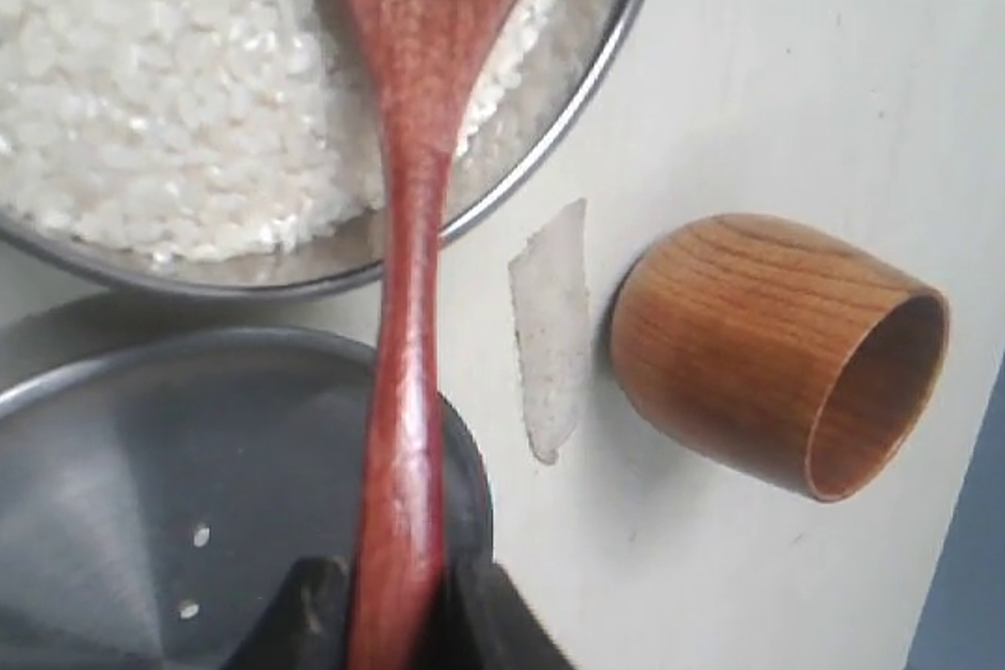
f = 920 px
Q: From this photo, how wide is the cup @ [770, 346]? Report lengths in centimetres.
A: Around 10 centimetres.
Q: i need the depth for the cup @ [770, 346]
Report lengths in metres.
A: Around 0.24 metres.
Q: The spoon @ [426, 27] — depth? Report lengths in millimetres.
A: Around 129 millimetres.
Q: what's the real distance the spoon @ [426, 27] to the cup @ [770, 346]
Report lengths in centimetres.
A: Around 15 centimetres.
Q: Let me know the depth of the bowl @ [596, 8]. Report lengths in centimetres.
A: Around 16 centimetres.
